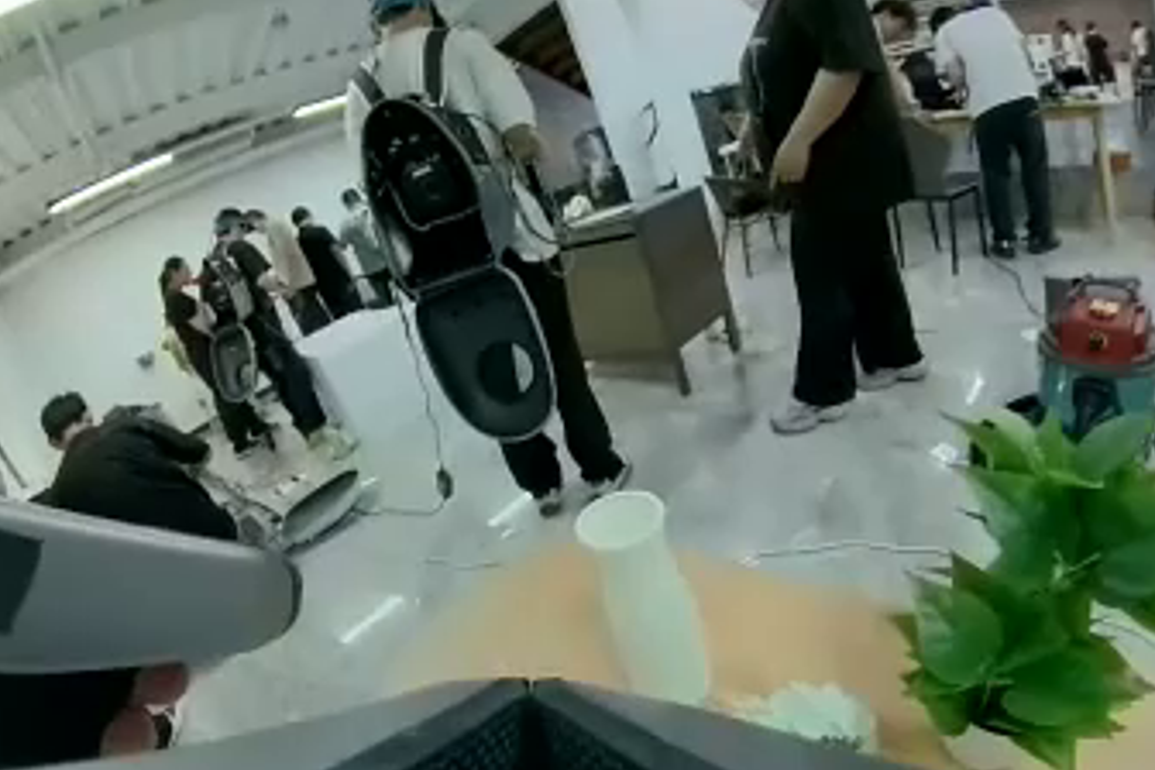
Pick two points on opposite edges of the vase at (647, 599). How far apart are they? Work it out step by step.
Physical size ≈ 8.8 cm
Endpoints: (601, 615), (690, 586)
Size in pixels = sqrt((690 - 601)^2 + (615 - 586)^2) = 94 px
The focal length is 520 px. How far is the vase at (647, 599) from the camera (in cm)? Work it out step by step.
Depth = focal length * physical size / size in pixels = 520 * 8.8 / 94 = 48.7 cm
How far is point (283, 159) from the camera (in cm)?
503.7
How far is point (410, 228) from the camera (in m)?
1.28
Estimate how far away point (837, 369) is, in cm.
154.0
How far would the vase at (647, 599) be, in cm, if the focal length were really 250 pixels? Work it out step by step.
Depth = focal length * physical size / size in pixels = 250 * 8.8 / 94 = 23.4 cm
